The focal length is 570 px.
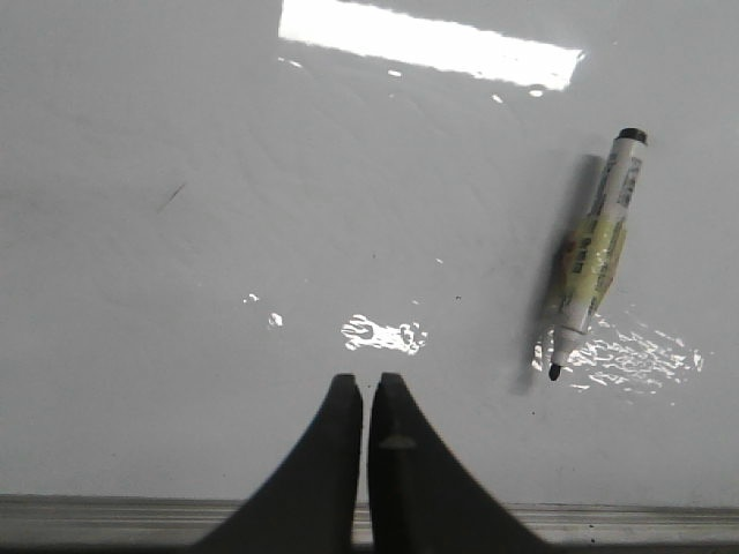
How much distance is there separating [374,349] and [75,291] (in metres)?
0.124

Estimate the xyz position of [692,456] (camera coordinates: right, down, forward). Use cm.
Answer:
(16.9, 10.6, 30.2)

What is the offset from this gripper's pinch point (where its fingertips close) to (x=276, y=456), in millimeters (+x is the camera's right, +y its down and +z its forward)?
(-39, 51, 122)

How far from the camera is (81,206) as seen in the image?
8.89 inches

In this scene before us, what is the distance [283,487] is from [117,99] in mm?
206

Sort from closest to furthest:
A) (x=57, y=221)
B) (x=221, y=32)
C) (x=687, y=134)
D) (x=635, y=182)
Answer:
1. (x=57, y=221)
2. (x=221, y=32)
3. (x=635, y=182)
4. (x=687, y=134)

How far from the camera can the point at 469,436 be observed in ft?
0.868

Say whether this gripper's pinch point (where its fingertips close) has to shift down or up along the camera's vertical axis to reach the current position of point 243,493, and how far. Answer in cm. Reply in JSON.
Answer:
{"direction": "down", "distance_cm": 6.4}

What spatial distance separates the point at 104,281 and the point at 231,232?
5.2 cm

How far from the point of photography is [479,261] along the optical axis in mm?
276

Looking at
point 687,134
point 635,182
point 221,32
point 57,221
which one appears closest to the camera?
point 57,221

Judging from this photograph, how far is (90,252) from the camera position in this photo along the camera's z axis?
22.6 centimetres

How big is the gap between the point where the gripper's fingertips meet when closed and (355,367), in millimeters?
136

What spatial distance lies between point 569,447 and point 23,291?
0.820 ft

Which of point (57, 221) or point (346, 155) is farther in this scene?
point (346, 155)

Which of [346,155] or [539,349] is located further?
[539,349]

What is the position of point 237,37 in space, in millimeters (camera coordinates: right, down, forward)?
(-57, -94, 247)

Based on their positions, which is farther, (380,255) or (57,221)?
(380,255)

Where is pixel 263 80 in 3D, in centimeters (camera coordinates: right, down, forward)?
(-4.7, -7.6, 25.0)

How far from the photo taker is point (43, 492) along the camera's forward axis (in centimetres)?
21.2

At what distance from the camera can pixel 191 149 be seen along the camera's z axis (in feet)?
0.787

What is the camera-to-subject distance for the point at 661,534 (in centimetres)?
29.3

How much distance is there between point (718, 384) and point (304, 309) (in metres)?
0.230

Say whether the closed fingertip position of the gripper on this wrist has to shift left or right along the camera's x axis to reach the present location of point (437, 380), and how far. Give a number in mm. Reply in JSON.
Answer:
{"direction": "right", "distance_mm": 31}

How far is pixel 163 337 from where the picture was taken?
230mm

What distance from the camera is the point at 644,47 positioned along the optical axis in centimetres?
30.9

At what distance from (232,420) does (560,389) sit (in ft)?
0.514
